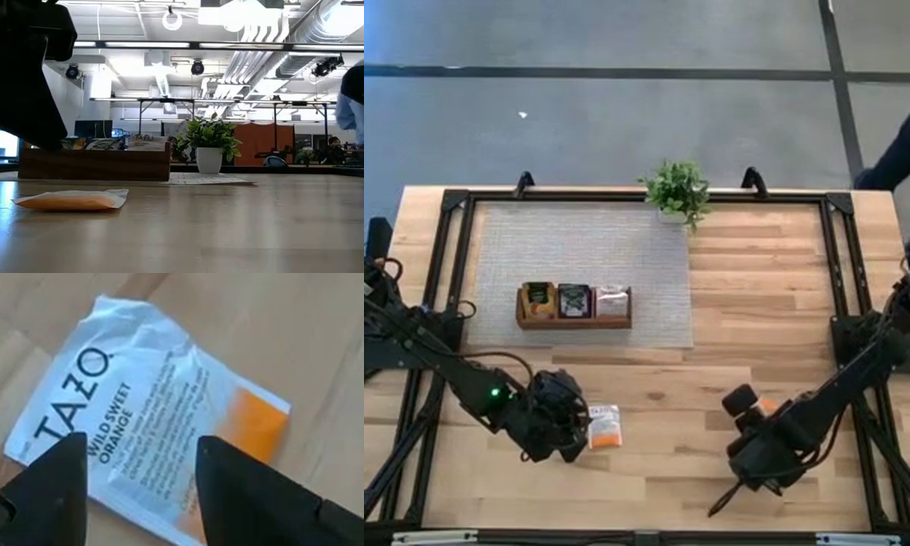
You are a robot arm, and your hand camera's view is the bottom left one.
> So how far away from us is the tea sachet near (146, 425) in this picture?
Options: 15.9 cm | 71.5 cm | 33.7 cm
15.9 cm
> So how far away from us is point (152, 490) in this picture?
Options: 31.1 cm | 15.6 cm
15.6 cm
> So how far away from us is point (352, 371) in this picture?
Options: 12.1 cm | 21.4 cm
21.4 cm
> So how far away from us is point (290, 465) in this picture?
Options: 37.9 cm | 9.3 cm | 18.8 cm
18.8 cm
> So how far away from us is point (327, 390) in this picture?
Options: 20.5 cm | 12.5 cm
20.5 cm
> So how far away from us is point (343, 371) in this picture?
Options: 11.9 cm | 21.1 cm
21.1 cm
